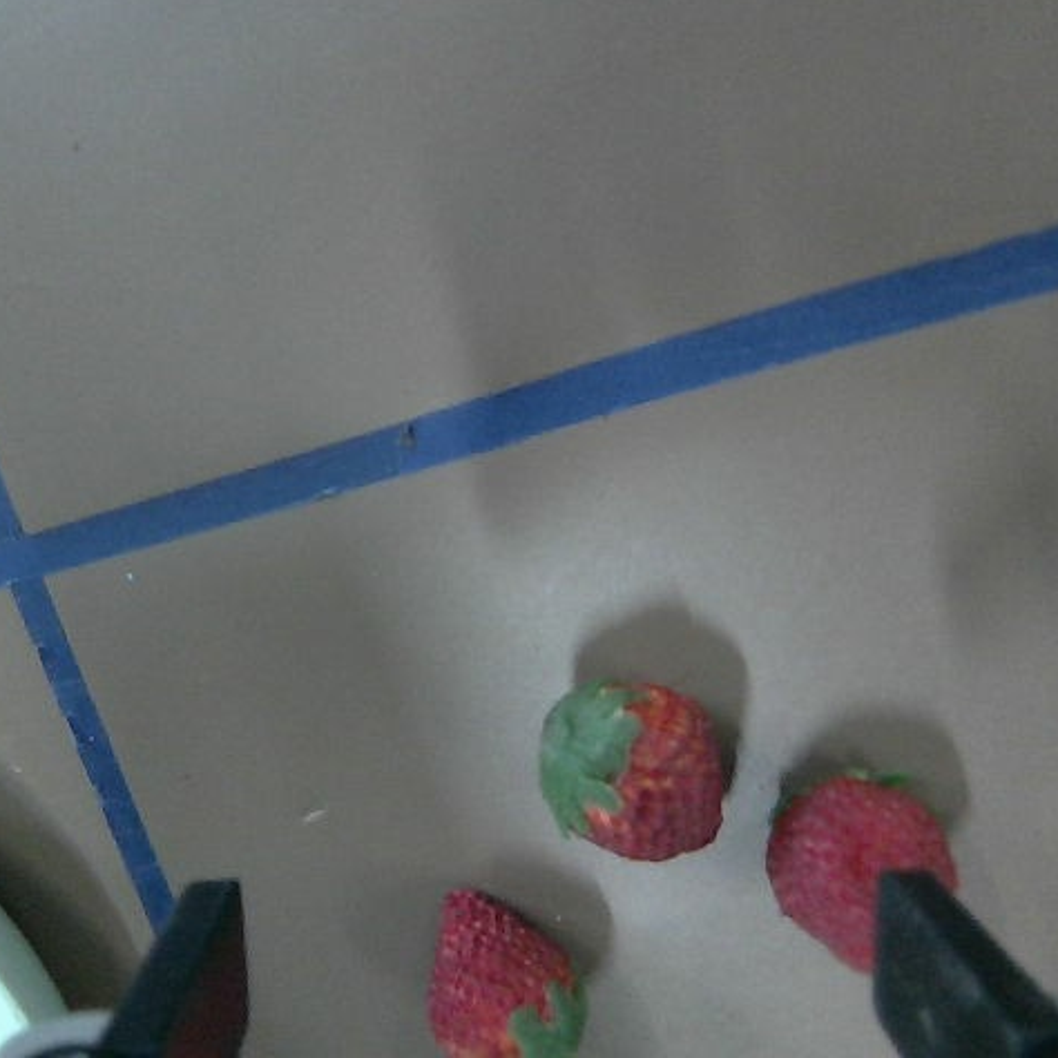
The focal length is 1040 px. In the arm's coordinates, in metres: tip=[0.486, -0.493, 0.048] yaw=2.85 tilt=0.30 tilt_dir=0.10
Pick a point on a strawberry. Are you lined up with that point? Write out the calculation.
Strawberry: at (632, 777)
Where the gripper would land: (583, 818)
Gap right in the image ≈ 0.009 m
Gap up in the image ≈ 0.009 m
Image right, in the arm's axes = (cos(yaw), sin(yaw)) = (cos(2.85), sin(2.85)) = (-0.958, 0.287)
Image up, in the arm's axes = (-sin(yaw), cos(yaw)) = (-0.287, -0.958)
Move = gap right × image right + gap up × image up = 0.009 × (-0.958, 0.287) + 0.009 × (-0.287, -0.958) = (-0.011, -0.006) m
Target = tip + move = (0.486, -0.493) + (-0.011, -0.006) = (0.475, -0.499) m
Distance to move = √((-0.011)² + (-0.006)²) = 0.013 m
Lined up (within 0.02 m)? 0.013 < 0.02, so yes
